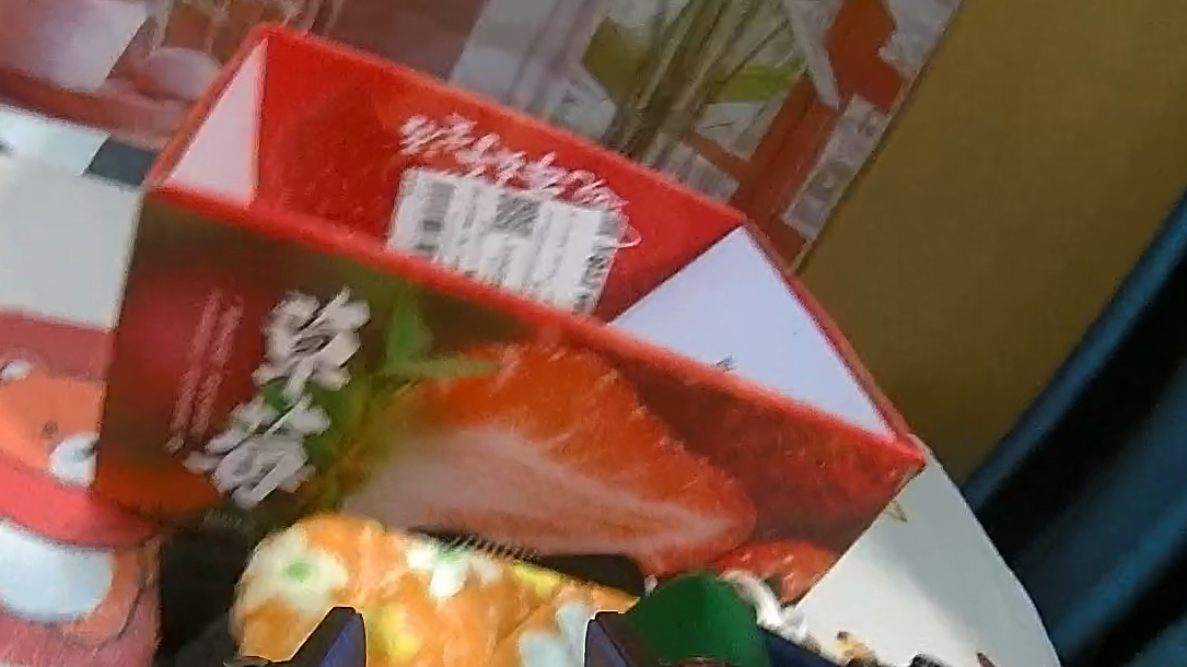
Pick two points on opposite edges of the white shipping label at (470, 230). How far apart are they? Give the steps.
True span ≈ 13.5 cm
Opposite edges: (394, 212), (611, 265)
Span in pixels = √((611 - 394)² + (265 - 212)²) = 223 px
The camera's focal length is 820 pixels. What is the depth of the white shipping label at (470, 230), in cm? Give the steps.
Distance = focal length × true span / span in pixels = 820 × 13.5 / 223 = 49.6 cm
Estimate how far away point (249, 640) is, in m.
0.197
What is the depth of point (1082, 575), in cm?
53.6
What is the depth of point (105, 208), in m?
0.432
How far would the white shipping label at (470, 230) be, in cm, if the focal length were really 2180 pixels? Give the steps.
Distance = focal length × true span / span in pixels = 2180 × 13.5 / 223 = 132.0 cm
